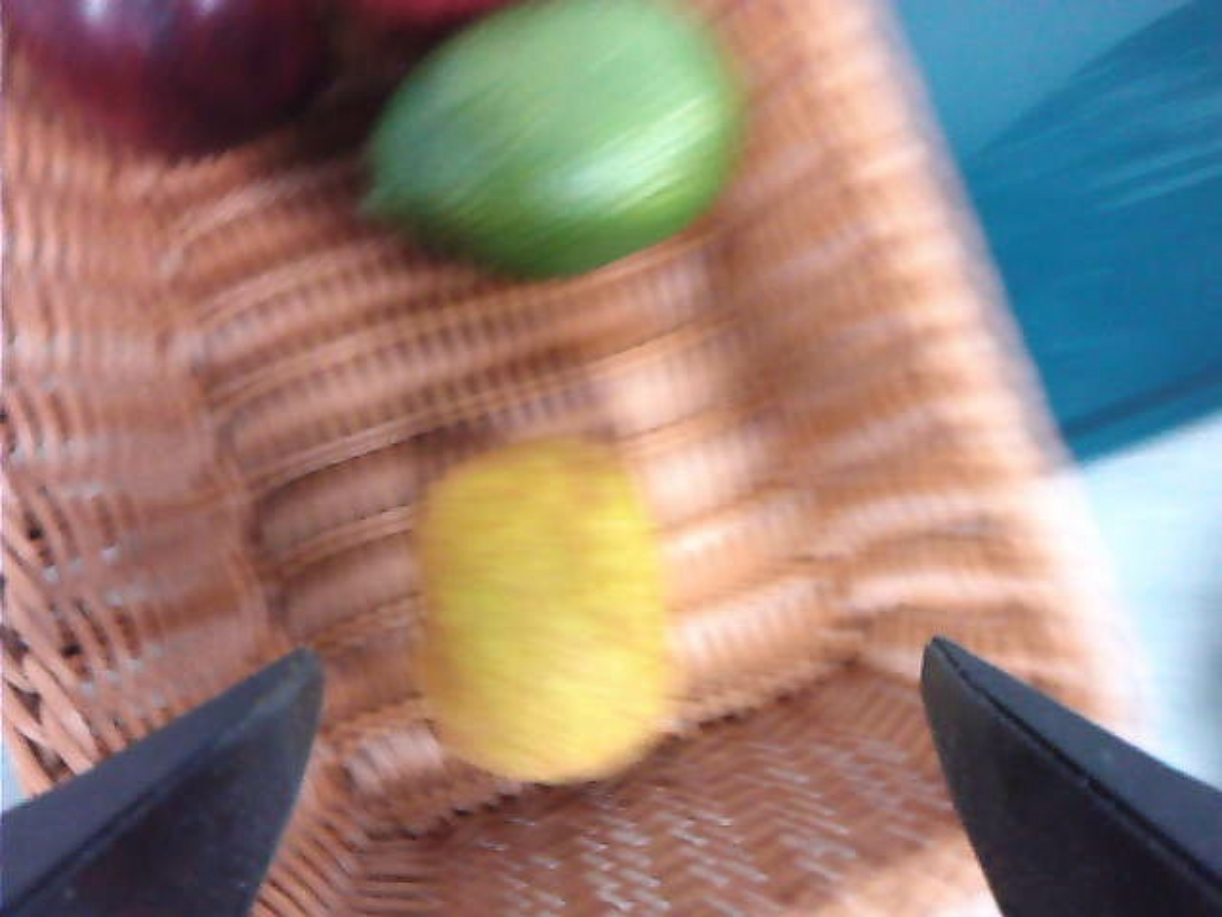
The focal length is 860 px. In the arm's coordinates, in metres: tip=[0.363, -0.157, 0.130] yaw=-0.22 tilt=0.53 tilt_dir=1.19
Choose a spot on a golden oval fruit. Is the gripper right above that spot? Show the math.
Golden oval fruit: at (545, 612)
Where the gripper would land: (608, 649)
Offset right in the image ~ -0.012 m
Offset up in the image ~ 0.008 m
Image right, in the arm's axes = (cos(yaw), sin(yaw)) = (cos(-0.22), sin(-0.22)) = (0.976, -0.218)
Image up, in the arm's axes = (-sin(yaw), cos(yaw)) = (0.218, 0.976)
Move = offset right * image right + offset up * image up = -0.012 * (0.976, -0.218) + 0.008 * (0.218, 0.976) = (-0.010, 0.010) m
Target = tip + move = (0.363, -0.157) + (-0.010, 0.010) = (0.353, -0.147) m
Distance to move = sqrt((-0.010)**2 + 0.010**2) = 0.014 m
Lined up (within 0.02 m)? 0.014 < 0.02, so yes
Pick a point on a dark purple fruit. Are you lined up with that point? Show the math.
Dark purple fruit: at (174, 65)
Where the gripper would land: (608, 649)
Offset right in the image ~ -0.086 m
Offset up in the image ~ 0.115 m
Image right, in the arm's axes = (cos(yaw), sin(yaw)) = (cos(-0.22), sin(-0.22)) = (0.976, -0.218)
Image up, in the arm's axes = (-sin(yaw), cos(yaw)) = (0.218, 0.976)
Move = offset right * image right + offset up * image up = -0.086 * (0.976, -0.218) + 0.115 * (0.218, 0.976) = (-0.059, 0.131) m
Target = tip + move = (0.363, -0.157) + (-0.059, 0.131) = (0.304, -0.026) m
Distance to move = sqrt((-0.059)**2 + 0.131**2) = 0.144 m
Lined up (within 0.02 m)? 0.144 >= 0.02, so no
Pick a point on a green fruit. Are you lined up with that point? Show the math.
Green fruit: at (556, 134)
Where the gripper would land: (608, 649)
Offset right in the image ~ -0.011 m
Offset up in the image ~ 0.104 m
Image right, in the arm's axes = (cos(yaw), sin(yaw)) = (cos(-0.22), sin(-0.22)) = (0.976, -0.218)
Image up, in the arm's axes = (-sin(yaw), cos(yaw)) = (0.218, 0.976)
Move = offset right * image right + offset up * image up = -0.011 * (0.976, -0.218) + 0.104 * (0.218, 0.976) = (0.012, 0.104) m
Target = tip + move = (0.363, -0.157) + (0.012, 0.104) = (0.375, -0.053) m
Distance to move = sqrt(0.012**2 + 0.104**2) = 0.105 m
Lined up (within 0.02 m)? 0.105 >= 0.02, so no
